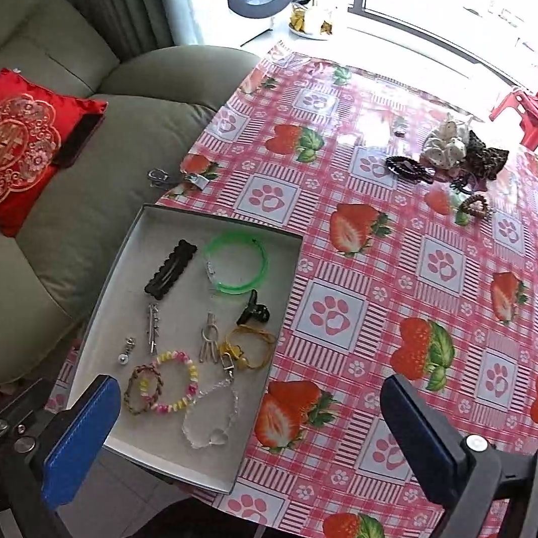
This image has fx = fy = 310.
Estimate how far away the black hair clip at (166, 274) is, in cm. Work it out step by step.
Actual size ≈ 8.0 cm
Opposite edges: (151, 295), (190, 243)
Size in pixels = sqrt((190 - 151)^2 + (295 - 243)^2) = 65 px
Depth = focal length * actual size / size in pixels = 310 * 8.0 / 65 = 38.2 cm
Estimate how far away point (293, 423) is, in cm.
31.2
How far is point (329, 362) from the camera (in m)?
0.331
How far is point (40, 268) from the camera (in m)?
0.518
